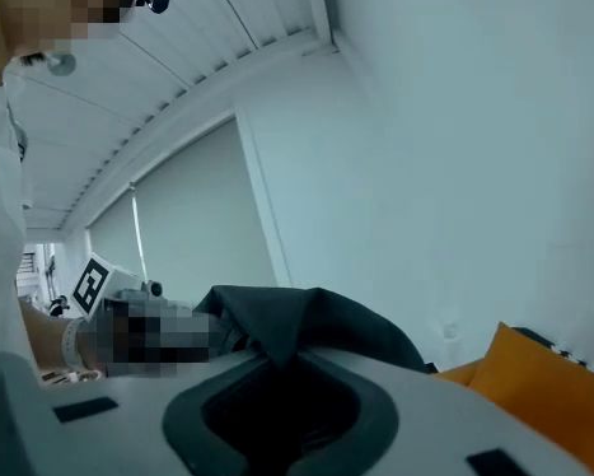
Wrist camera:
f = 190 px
1. If you measured from the camera, would the spot at pixel (x=455, y=317) or the spot at pixel (x=171, y=119) be closer? Answer in a sentence.
Measured from the camera, the closer of the spot at pixel (x=455, y=317) and the spot at pixel (x=171, y=119) is the spot at pixel (x=455, y=317).
2. In this picture, how far from the camera is the spot at pixel (x=389, y=183), in feet? Answer in a sentence.
Relative to the camera, the spot at pixel (x=389, y=183) sits at a depth of 3.5 feet.
3. Of the two, the spot at pixel (x=400, y=103) and the spot at pixel (x=144, y=164), which is closest to the camera? Answer in a sentence.
Of the two, the spot at pixel (x=400, y=103) and the spot at pixel (x=144, y=164), the one nearest the camera is the spot at pixel (x=400, y=103).
4. How far apart are the spot at pixel (x=135, y=187) and the spot at pixel (x=400, y=103) in real space, point to point, in feet? Answer in a sentence.
Measured in 3D, the distance from the spot at pixel (x=135, y=187) to the spot at pixel (x=400, y=103) is 8.7 feet.
5. which one is more distant the spot at pixel (x=176, y=108) or the spot at pixel (x=135, y=187)
Answer in a sentence.
Between the spot at pixel (x=176, y=108) and the spot at pixel (x=135, y=187), the more distant from the lens is the spot at pixel (x=135, y=187).
